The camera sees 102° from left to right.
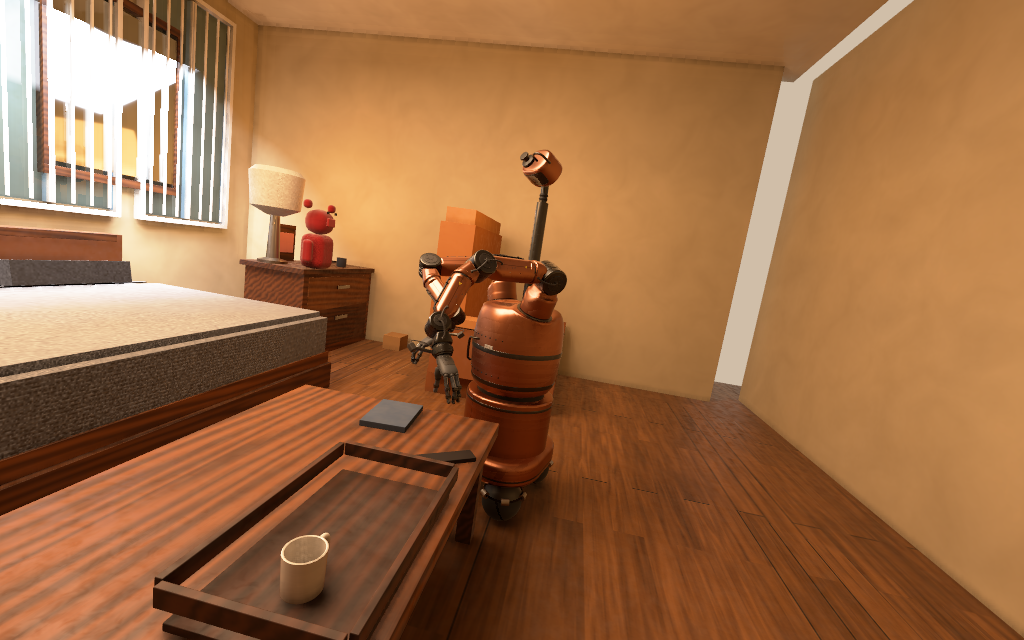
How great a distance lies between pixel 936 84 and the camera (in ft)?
7.78

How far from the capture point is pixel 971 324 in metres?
1.93

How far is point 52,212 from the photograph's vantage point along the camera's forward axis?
2881mm

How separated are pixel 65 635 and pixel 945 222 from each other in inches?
133.92

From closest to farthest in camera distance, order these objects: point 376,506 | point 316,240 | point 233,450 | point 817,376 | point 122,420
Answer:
point 376,506
point 233,450
point 122,420
point 817,376
point 316,240

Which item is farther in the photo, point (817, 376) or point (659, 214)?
point (659, 214)

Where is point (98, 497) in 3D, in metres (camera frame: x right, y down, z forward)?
(-0.891, 0.383, 0.907)

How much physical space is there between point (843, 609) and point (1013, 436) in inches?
39.05

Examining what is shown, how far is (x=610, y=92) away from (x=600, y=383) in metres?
2.71

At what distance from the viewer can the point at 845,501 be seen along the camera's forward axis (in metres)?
2.40

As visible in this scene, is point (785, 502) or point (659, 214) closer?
point (785, 502)

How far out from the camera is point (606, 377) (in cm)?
416.4

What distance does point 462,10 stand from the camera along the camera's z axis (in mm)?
3475

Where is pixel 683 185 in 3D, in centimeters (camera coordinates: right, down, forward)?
(156.4, -122.7, 383.9)

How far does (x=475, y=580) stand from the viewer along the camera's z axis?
142.1 centimetres

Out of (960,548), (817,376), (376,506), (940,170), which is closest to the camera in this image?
(376,506)

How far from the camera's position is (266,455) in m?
1.17

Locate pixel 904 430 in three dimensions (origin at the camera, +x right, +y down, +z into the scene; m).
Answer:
(2.047, 0.576, 2.195)

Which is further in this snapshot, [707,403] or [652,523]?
[707,403]

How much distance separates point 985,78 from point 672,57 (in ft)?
7.23

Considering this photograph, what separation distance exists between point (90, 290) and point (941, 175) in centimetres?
480.5

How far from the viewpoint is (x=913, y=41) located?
2.61 metres

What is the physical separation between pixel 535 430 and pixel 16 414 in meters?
1.71
